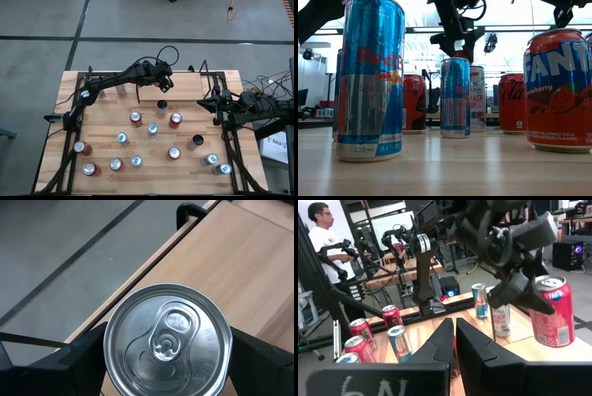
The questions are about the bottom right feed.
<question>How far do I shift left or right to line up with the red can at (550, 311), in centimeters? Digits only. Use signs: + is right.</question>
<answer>15.8</answer>
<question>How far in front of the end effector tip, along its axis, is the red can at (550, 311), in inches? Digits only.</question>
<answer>5.9</answer>
